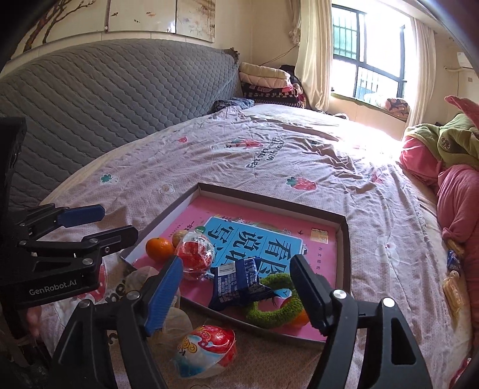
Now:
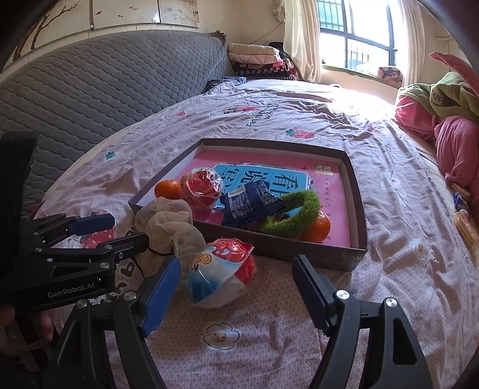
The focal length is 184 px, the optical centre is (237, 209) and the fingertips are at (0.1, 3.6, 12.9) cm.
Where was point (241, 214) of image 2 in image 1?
[228, 299]
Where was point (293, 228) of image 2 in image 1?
[275, 324]
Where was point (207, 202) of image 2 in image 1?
[197, 275]
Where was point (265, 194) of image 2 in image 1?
[254, 283]
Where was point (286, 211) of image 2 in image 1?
[274, 291]
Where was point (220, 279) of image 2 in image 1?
[204, 366]
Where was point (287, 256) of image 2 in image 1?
[267, 338]
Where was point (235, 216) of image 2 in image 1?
[222, 301]
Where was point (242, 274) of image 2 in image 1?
[223, 362]
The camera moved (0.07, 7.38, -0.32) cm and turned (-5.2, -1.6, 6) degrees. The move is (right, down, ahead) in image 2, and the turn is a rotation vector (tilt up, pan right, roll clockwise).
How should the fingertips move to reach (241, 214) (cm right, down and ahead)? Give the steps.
Match in image 1: (228, 299)
Lens distortion: too large to triangulate
Estimated depth ≈ 19.0 cm
Right of the camera = (x - centre x) × depth / focal length = (241 - 237) × 19.0 / 184 = 0.4 cm
Down from the camera = (y - centre y) × depth / focal length = (214 - 209) × 19.0 / 184 = 0.5 cm
Offset = (right, down, depth) - fingertips = (0.4, 0.5, 19.0) - (0.1, 3.6, 12.9) = (0.3, -3.1, 6.1) cm
Between the fingers? no
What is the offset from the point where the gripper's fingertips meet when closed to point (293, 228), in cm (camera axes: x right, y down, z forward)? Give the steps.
Match in image 1: (275, 324)
Lens distortion: too large to triangulate
Estimated depth ≈ 16.3 cm
Right of the camera ≈ 5.1 cm
Down from the camera ≈ 1.8 cm
Offset = (right, down, depth) - fingertips = (5.1, 1.8, 16.3) - (0.1, 3.6, 12.9) = (5.0, -1.8, 3.4) cm
Between the fingers? no
